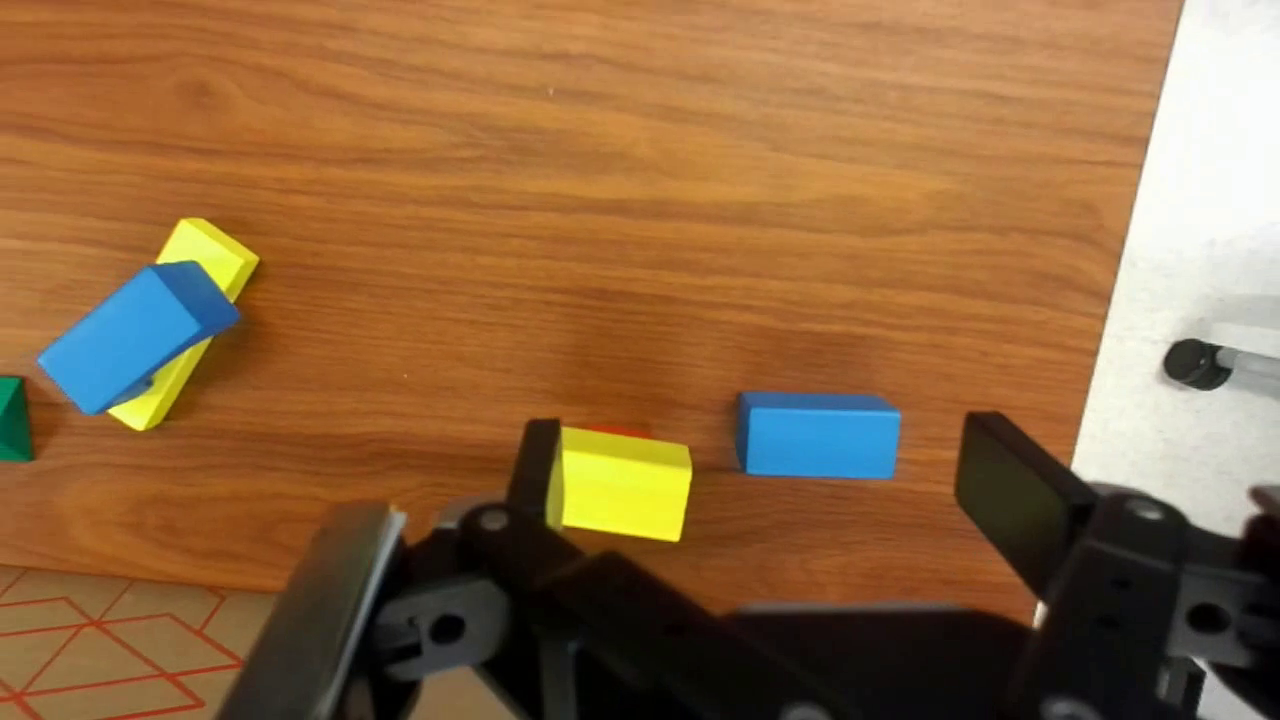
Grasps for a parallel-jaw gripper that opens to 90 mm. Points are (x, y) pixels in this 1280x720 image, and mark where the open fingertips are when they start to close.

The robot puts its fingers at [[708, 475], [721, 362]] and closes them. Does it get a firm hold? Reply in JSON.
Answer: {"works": false, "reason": "blocked"}

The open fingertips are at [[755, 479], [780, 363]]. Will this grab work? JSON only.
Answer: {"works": true}

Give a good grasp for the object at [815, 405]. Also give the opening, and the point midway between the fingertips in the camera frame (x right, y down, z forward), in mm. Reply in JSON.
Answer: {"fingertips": [[802, 480], [814, 367]], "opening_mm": 50, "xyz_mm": [70, 26, 310]}

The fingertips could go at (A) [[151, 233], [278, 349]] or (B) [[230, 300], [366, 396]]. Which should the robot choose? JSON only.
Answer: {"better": "A", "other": "finger_hits_object"}

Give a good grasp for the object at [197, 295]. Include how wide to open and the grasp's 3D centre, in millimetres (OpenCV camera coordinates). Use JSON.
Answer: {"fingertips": [[121, 278], [239, 365]], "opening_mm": 57, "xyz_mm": [-188, -17, 299]}

